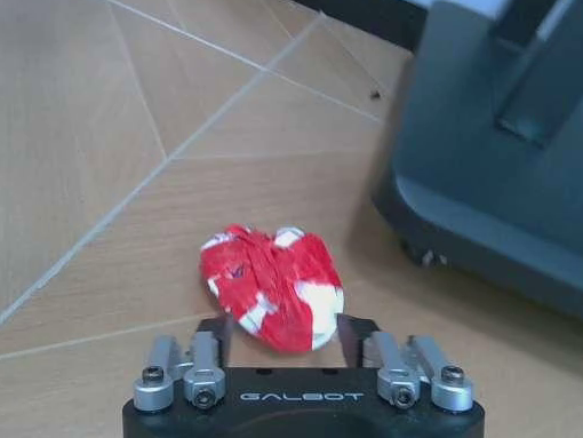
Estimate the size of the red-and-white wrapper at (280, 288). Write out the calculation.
Physical span ≈ 7.6 cm
Endpoints: (208, 286), (342, 291)
Span in the image = sqrt((342 - 208)^2 + (291 - 286)^2) = 134 px
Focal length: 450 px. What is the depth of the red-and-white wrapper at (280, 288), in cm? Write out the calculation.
Depth = focal length * physical span / span in the image = 450 * 7.6 / 134 = 25.5 cm
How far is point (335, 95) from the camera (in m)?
0.487
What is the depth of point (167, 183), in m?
0.328
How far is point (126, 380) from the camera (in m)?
0.225
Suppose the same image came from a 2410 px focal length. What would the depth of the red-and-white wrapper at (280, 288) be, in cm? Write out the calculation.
Depth = focal length * physical span / span in the image = 2410 * 7.6 / 134 = 136.7 cm
